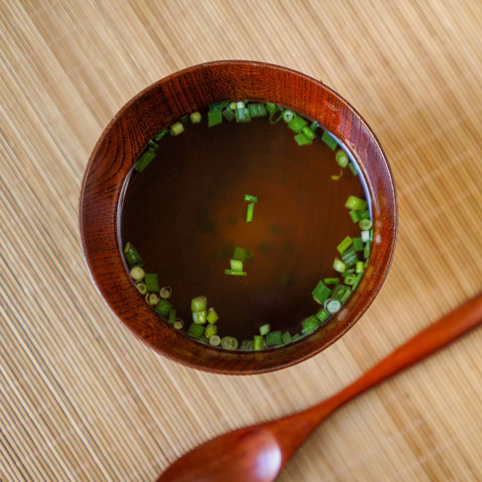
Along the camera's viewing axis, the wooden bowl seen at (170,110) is 25.0 centimetres out.
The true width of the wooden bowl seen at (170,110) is 11.3 centimetres.
